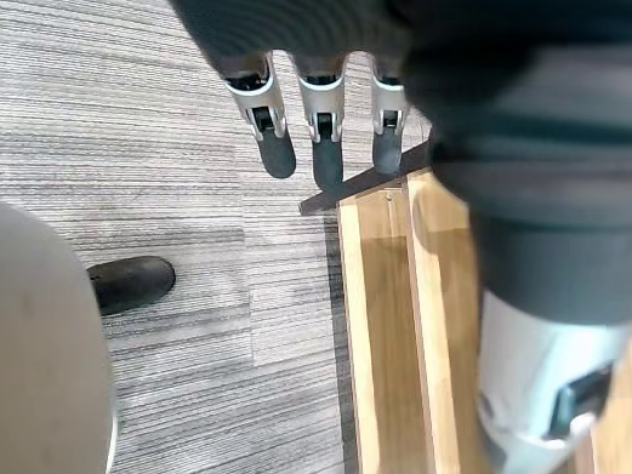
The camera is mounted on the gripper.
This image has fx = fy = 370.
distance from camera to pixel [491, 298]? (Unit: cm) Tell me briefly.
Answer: Pixel [491, 298] has a depth from the camera of 6.9cm.
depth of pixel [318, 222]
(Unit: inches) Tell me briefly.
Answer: The depth of pixel [318, 222] is 25.6in.
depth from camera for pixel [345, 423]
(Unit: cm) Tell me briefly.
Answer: From where the picture was taken, pixel [345, 423] is about 64.8cm away.
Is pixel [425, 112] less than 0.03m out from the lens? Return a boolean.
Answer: False
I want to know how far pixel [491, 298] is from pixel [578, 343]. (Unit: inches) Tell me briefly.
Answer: The 3D distance between pixel [491, 298] and pixel [578, 343] comes to 0.6in.
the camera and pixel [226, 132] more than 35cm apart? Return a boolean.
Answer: True
